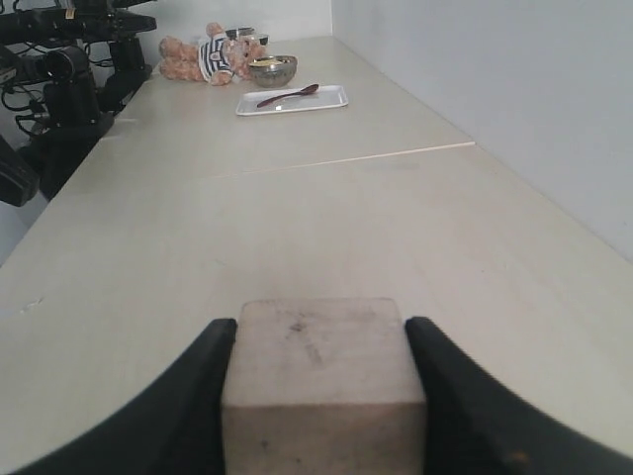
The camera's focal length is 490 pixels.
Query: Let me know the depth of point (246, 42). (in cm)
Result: 155.2 centimetres
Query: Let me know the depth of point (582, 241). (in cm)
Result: 56.9 centimetres
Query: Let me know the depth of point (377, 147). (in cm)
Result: 88.5 centimetres
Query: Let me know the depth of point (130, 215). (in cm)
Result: 72.0 centimetres
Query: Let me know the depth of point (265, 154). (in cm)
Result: 90.0 centimetres
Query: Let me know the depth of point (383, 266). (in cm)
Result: 55.5 centimetres
